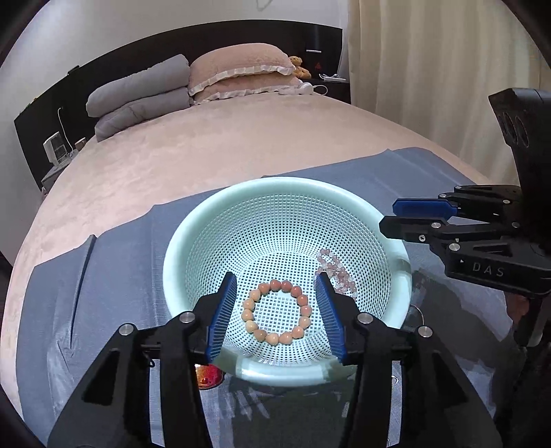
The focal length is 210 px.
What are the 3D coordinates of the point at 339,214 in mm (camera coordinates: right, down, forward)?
(72, -11, 232)

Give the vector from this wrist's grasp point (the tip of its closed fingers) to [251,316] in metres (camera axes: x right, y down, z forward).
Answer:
(-0.022, 0.056, 0.064)

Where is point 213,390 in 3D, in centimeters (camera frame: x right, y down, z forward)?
(-5.7, 15.5, 14.7)

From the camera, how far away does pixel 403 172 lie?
0.39 metres

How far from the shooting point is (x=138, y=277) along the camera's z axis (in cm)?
23.3

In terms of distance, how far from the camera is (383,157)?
43.8 centimetres

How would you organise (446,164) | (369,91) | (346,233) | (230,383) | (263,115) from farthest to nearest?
1. (369,91)
2. (263,115)
3. (446,164)
4. (346,233)
5. (230,383)

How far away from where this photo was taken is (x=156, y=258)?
0.25 meters

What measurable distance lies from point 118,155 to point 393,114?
1.53 m

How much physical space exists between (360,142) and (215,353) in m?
0.58

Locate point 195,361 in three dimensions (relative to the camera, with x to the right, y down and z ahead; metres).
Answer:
(-0.029, 0.050, 0.062)

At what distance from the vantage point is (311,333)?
0.601 feet

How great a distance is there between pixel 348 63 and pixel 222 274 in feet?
6.08

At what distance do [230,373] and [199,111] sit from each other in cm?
101.4

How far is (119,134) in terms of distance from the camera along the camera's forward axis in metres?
0.80

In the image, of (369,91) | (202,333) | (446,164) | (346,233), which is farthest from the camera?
(369,91)

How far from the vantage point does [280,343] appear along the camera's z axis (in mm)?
178

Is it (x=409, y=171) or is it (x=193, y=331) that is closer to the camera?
(x=193, y=331)

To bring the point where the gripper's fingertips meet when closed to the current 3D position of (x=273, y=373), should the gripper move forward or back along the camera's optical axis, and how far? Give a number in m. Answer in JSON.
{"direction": "back", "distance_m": 0.029}

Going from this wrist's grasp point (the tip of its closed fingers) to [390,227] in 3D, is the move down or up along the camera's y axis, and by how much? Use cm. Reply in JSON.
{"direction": "up", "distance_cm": 3.2}

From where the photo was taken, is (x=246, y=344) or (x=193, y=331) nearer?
(x=193, y=331)

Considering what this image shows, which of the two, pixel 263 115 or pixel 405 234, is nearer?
pixel 405 234

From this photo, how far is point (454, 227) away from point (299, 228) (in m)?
0.18

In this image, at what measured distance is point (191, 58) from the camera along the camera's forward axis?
1.01 metres

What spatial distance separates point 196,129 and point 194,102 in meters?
0.55

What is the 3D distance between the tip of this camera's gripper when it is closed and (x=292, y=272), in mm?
111

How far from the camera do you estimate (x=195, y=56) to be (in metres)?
1.01
